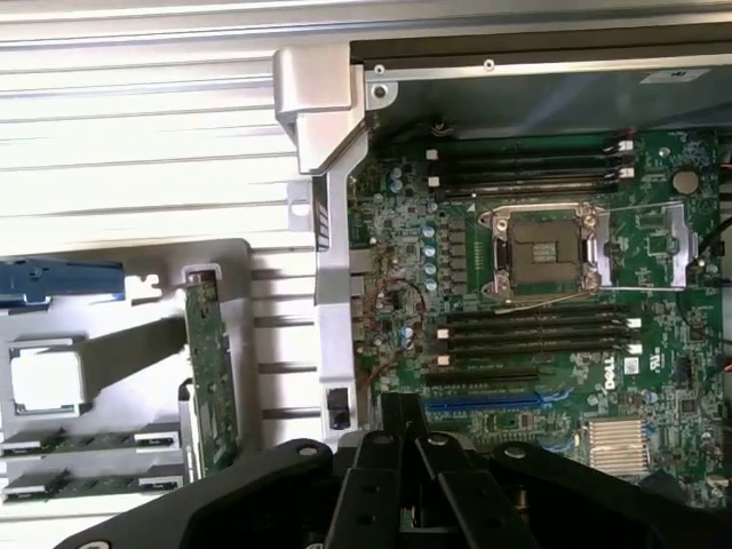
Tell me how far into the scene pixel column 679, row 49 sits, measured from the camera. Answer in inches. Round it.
8 inches
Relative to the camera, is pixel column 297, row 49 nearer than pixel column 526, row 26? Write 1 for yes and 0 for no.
1
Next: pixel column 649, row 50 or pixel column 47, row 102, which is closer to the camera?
pixel column 649, row 50
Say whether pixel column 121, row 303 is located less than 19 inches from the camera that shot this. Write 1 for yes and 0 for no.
1
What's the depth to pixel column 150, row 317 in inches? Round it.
15 inches
